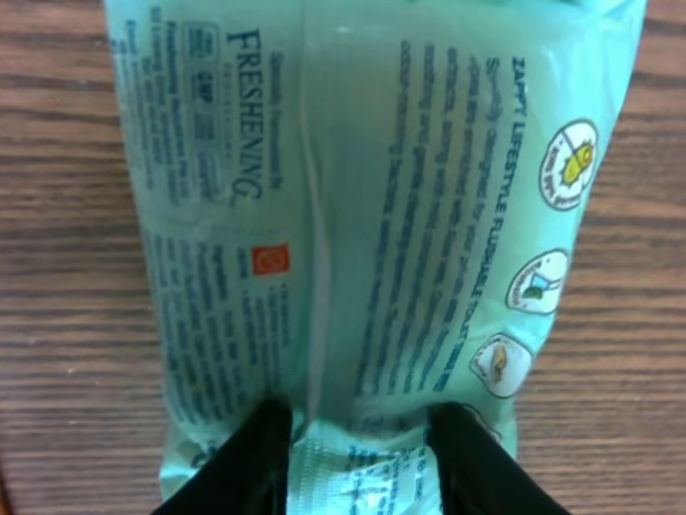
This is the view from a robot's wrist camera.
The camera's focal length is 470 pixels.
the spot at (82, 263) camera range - 9.9 cm.
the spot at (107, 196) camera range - 9.5 cm.
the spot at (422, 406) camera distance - 9.0 cm.
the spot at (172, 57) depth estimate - 7.3 cm.
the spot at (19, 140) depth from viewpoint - 9.2 cm.
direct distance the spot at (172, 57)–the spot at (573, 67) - 6.4 cm.
